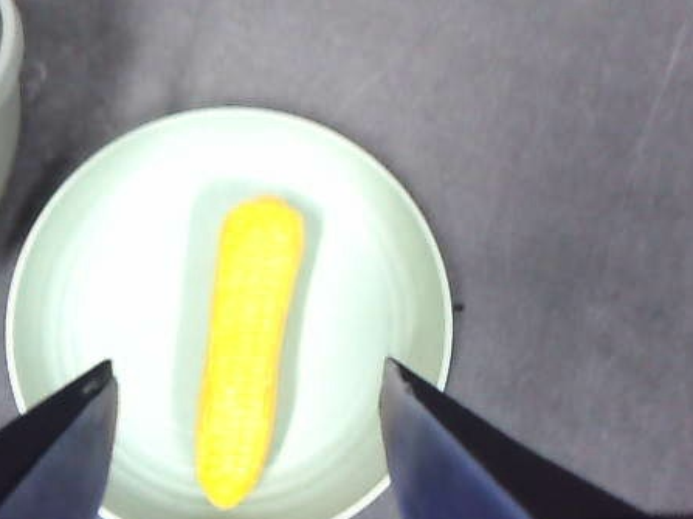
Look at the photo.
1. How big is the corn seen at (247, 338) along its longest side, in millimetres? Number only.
136
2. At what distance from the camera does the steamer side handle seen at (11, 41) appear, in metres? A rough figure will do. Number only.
0.25
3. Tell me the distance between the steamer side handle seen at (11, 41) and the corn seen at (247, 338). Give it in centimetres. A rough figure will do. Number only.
15
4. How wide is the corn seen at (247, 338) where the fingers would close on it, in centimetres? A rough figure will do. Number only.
3
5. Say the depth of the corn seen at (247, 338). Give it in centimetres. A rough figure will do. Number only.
30
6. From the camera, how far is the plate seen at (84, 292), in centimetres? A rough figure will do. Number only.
34
